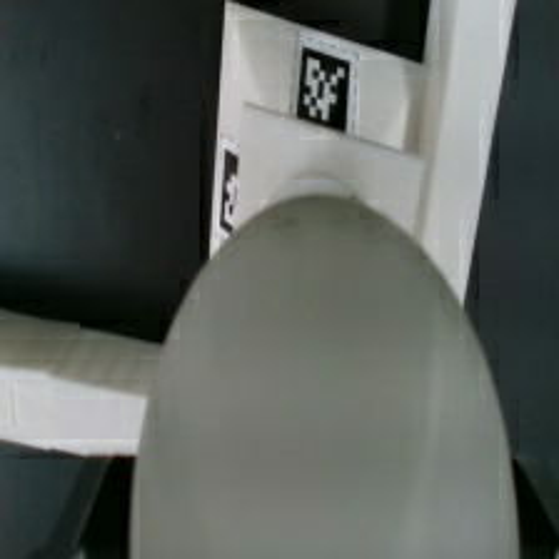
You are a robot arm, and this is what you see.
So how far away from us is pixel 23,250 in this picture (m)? 0.191 meters.
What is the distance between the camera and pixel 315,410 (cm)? 6.4 centimeters.
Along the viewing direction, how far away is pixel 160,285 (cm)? 19.4 centimeters.
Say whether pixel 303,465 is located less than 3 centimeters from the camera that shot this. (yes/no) No.
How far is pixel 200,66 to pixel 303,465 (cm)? 13.8 centimeters.
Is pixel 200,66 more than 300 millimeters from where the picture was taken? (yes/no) No.
